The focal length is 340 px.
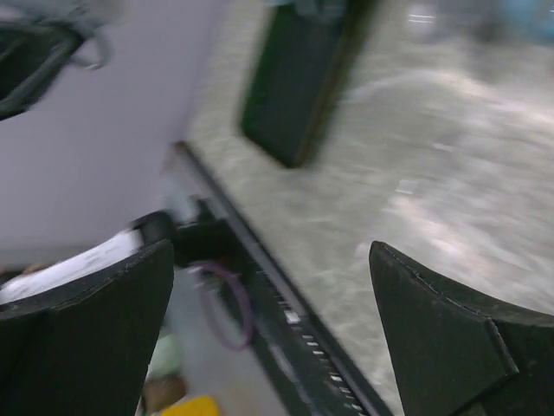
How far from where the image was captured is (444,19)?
0.929 feet

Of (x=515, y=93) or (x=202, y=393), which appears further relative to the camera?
(x=202, y=393)

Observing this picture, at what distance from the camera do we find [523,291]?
0.276 metres

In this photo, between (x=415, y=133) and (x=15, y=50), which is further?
(x=415, y=133)

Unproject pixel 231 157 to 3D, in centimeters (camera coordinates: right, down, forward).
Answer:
(-9.3, -8.7, 60.8)

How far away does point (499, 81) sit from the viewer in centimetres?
29.2

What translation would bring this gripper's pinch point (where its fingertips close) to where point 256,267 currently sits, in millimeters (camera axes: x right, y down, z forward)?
(-37, 79, 395)

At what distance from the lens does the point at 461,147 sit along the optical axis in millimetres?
314

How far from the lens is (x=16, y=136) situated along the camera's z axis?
0.605m

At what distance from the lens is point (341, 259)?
418mm

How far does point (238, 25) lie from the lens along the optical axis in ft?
1.968

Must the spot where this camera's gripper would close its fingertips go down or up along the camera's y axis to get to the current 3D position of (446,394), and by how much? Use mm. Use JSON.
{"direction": "down", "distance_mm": 26}

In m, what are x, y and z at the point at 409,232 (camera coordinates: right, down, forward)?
(0.131, 0.028, 0.352)

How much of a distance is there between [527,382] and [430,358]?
32 millimetres

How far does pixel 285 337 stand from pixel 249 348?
3.73 inches

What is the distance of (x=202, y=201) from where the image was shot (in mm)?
672

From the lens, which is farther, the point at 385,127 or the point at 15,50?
the point at 385,127

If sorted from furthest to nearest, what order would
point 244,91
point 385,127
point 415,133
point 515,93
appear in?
point 244,91, point 385,127, point 415,133, point 515,93

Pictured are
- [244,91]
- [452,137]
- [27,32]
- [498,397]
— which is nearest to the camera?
[498,397]

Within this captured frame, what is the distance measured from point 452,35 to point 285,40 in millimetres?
254

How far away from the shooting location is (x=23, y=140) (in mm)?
615

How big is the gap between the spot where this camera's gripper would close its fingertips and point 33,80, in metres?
0.242

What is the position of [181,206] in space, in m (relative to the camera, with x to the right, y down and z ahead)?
(-0.225, 0.001, 0.748)

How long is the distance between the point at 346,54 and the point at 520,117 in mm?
213

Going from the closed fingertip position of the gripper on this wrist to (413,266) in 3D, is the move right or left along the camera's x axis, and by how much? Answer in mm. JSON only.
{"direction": "right", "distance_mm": 47}

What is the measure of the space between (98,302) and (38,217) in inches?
30.70

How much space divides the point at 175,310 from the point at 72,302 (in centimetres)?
74.2
